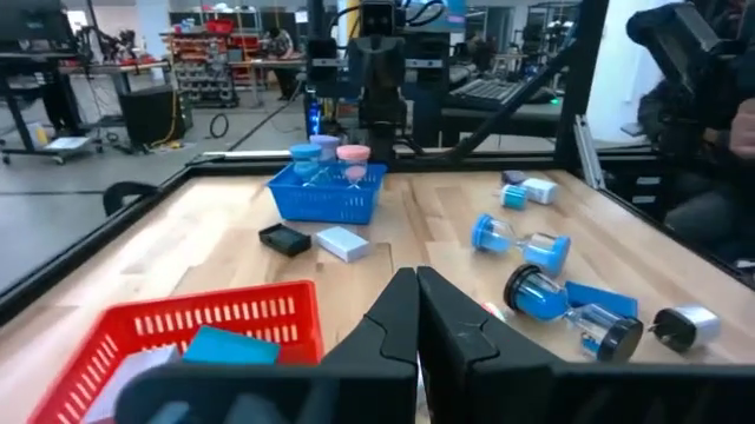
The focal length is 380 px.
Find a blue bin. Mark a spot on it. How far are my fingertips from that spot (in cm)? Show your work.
Where the fingertips would meet: at (416, 282), depth ~ 11.0 cm
Blue bin: at (326, 201), depth ~ 52.3 cm
Forward = object depth - fingertip depth = 52.3 - 11.0 = 41.3 cm
Right of the fingertips ~ -8.5 cm
Down from the fingertips ~ -3.8 cm
Straight-line distance = sqrt(forward**2 + right**2 + down**2) = sqrt(41.3**2 + (-8.5)**2 + (-3.8)**2) = 42.3 cm
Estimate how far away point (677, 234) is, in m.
0.49
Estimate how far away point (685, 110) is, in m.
0.72
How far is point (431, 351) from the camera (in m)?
0.08
